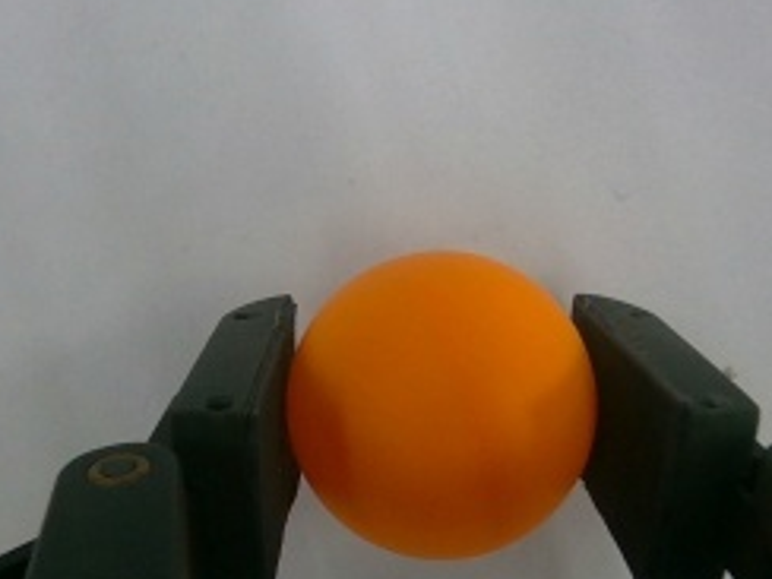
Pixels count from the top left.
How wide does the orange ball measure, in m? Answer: 0.040
